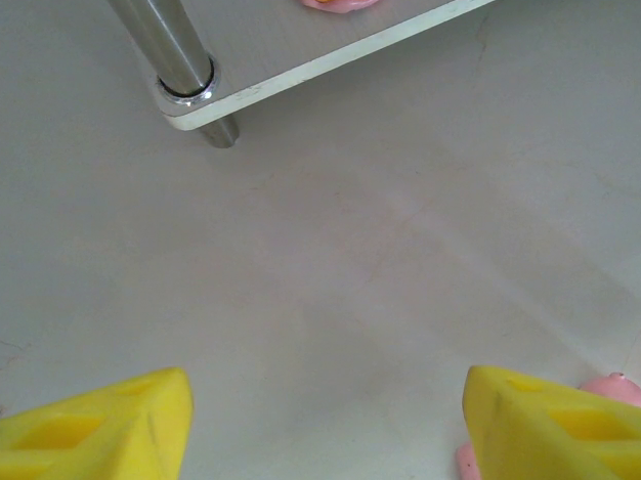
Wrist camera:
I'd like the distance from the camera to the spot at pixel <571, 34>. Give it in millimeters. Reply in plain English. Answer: Roughly 271 millimeters.
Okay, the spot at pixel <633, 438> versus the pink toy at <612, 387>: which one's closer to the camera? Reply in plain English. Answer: I'd say the spot at pixel <633, 438>.
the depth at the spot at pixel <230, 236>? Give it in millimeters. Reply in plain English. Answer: Roughly 250 millimeters from the viewpoint.
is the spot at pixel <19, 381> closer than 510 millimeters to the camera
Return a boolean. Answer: True
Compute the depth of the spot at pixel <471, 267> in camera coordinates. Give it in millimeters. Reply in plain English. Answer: That's 245 millimeters.
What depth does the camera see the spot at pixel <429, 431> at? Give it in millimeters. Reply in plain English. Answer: 229 millimeters from the camera.
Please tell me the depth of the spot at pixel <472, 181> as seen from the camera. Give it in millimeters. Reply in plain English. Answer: Roughly 254 millimeters from the viewpoint.
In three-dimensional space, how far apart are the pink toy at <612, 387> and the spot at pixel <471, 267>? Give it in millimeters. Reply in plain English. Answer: approx 98 millimeters
